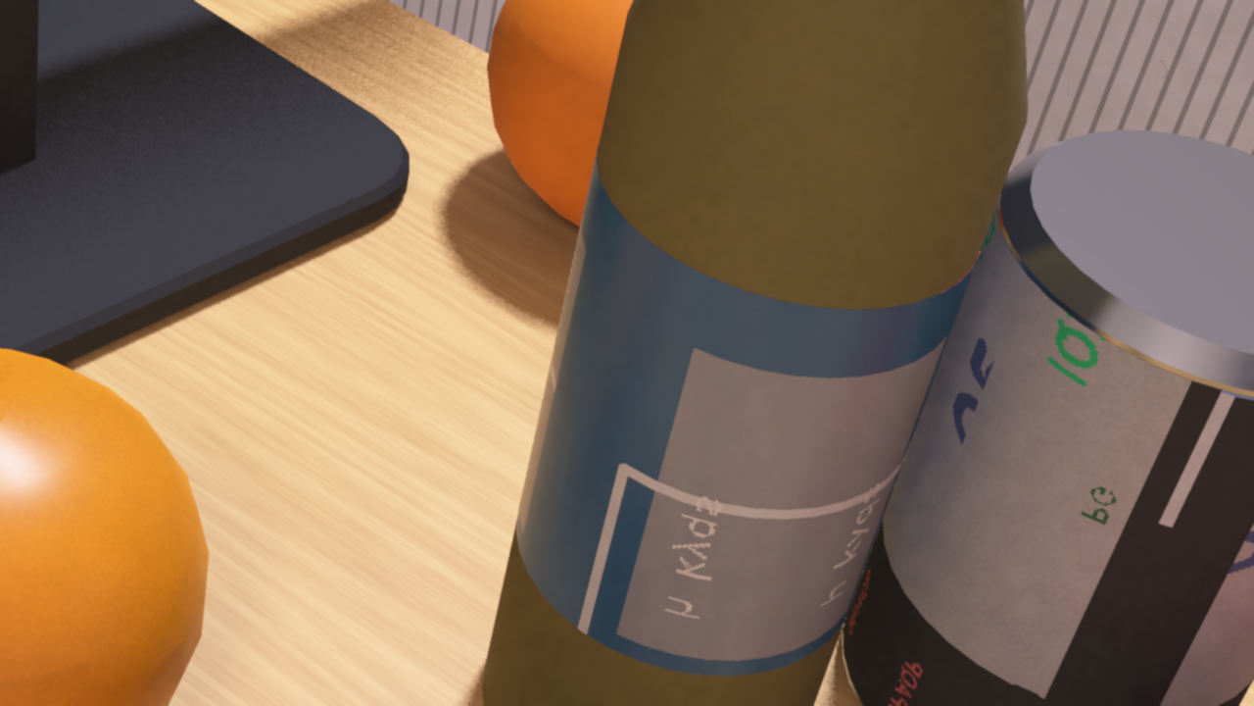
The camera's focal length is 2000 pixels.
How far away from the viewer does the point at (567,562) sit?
32.4 centimetres.
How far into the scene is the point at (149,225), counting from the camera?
44.5 centimetres.
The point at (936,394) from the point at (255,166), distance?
19.3 centimetres.
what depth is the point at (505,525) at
40.5 centimetres.
